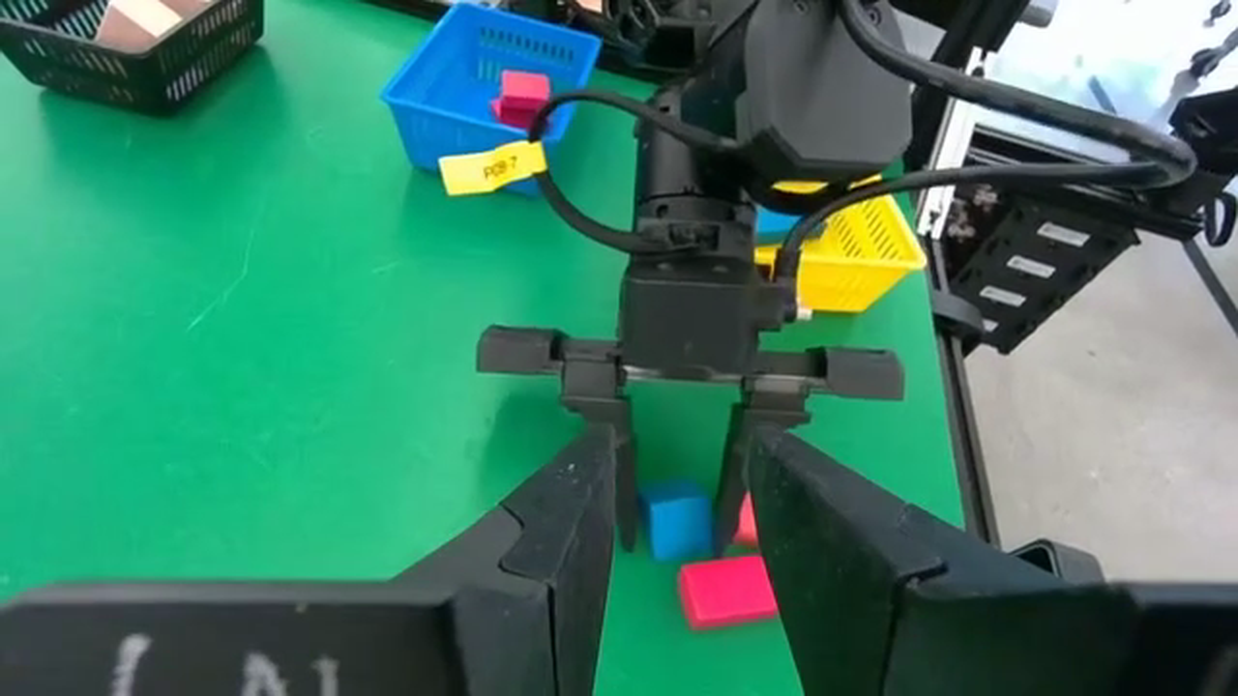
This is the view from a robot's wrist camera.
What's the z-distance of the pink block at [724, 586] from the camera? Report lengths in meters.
0.277
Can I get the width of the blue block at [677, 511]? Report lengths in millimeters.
31
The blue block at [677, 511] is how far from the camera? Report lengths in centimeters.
28.6
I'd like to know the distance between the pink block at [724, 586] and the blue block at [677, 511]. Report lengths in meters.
0.038
